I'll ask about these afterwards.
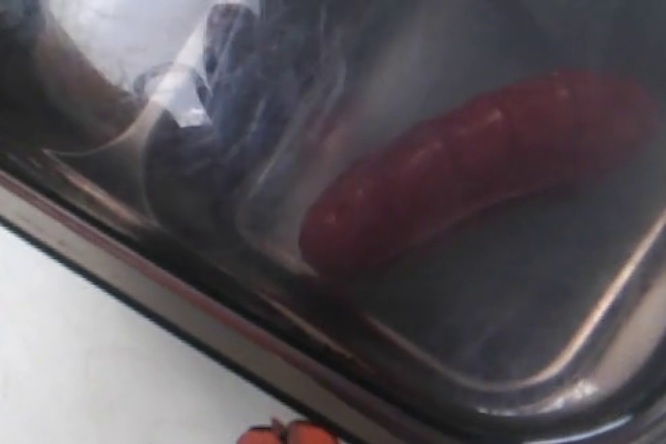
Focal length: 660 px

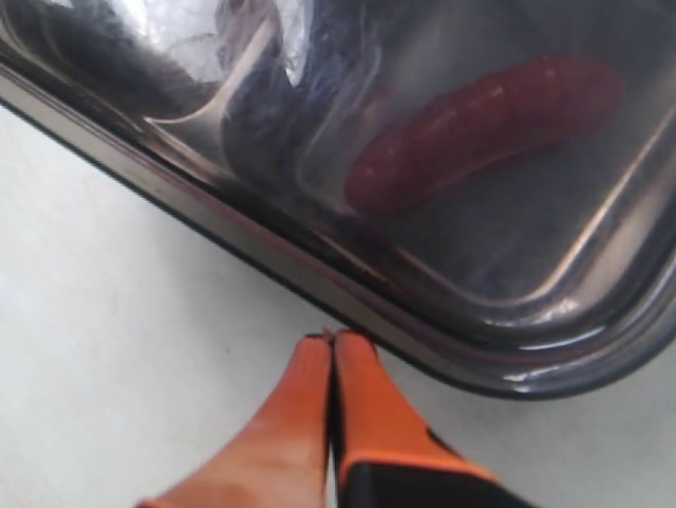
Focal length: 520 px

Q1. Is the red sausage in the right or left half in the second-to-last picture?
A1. Right

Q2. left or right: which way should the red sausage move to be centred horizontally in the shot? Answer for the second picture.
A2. Left

